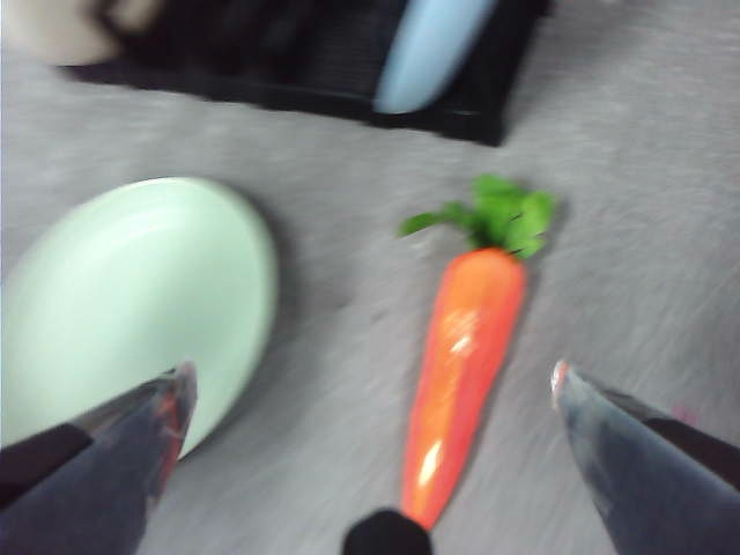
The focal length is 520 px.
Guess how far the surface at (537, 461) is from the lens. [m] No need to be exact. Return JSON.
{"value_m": 0.25}

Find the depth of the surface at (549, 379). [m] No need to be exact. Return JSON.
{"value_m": 0.26}

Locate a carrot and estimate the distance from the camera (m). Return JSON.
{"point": [463, 360], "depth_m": 0.25}

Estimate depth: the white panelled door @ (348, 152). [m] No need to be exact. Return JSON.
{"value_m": null}

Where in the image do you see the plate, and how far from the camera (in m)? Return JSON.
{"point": [128, 301], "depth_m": 0.35}

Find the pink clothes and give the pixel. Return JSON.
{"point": null}

